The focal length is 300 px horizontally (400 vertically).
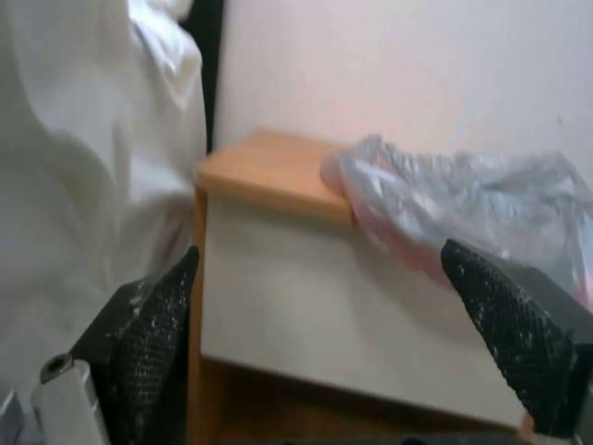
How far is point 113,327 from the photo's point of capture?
3.13 inches

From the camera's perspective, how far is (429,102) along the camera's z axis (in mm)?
582

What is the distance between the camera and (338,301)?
32.5 centimetres

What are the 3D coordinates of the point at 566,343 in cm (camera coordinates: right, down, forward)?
(6.2, 2.0, 6.9)

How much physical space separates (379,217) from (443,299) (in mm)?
110

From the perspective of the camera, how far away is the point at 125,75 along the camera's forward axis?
285mm

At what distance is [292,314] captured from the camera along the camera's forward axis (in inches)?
13.08

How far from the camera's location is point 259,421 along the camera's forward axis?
22.01 inches

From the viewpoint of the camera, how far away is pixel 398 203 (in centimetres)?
27.3

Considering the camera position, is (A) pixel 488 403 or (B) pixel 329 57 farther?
(B) pixel 329 57

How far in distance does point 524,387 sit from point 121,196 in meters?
0.30

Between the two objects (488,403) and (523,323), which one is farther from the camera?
(488,403)

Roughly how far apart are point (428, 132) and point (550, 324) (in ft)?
1.90

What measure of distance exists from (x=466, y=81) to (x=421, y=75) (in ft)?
0.28

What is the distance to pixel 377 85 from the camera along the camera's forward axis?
0.58 meters

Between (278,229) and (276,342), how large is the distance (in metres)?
0.10

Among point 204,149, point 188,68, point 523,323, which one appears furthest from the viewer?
point 204,149

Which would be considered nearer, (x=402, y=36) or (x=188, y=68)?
(x=188, y=68)

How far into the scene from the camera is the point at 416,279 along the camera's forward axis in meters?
0.31

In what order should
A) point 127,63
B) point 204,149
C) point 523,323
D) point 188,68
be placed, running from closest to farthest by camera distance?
point 523,323
point 127,63
point 188,68
point 204,149

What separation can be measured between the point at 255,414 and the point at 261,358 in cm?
26.9

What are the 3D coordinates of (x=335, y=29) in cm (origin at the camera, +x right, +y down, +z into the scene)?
(7.4, -27.3, 55.8)

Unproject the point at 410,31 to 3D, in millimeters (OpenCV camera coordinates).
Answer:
(213, -271, 557)
